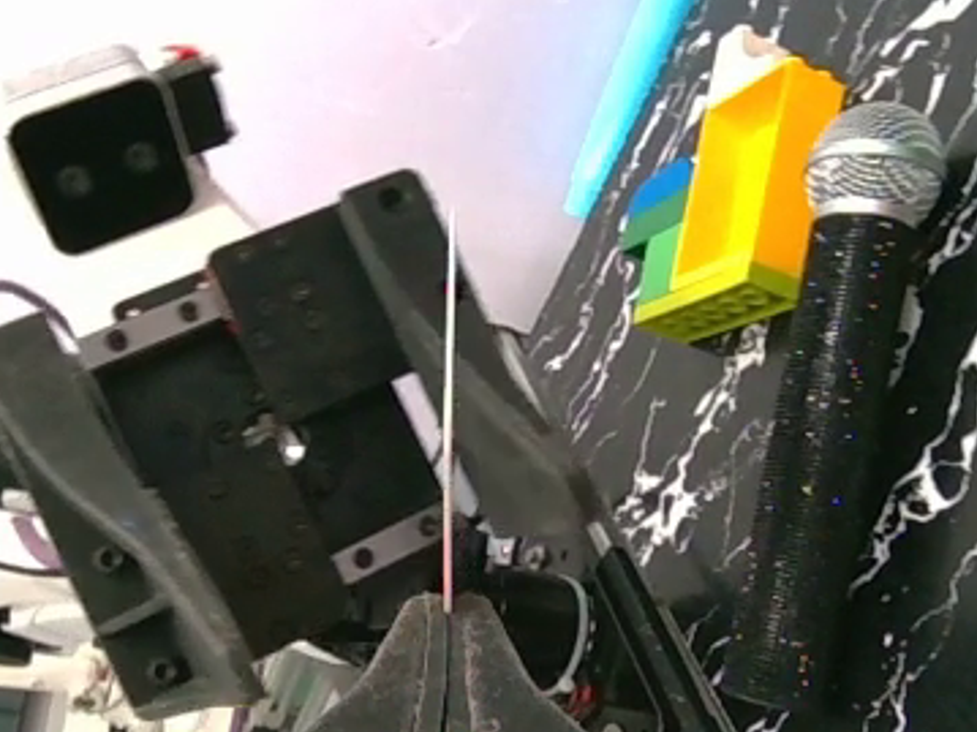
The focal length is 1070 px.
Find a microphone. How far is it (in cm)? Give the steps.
Pixel: (874, 170)
Opposite edges: (765, 704), (888, 105)
Apparent span = √((888 − 765)² + (704 − 105)²) = 611 px
Real span ≈ 22.5 cm
Distance = focal length × real span / apparent span = 1070 × 22.5 / 611 = 39.4 cm
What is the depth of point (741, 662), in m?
0.394
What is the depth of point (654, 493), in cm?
54.7
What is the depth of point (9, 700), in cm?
288.0
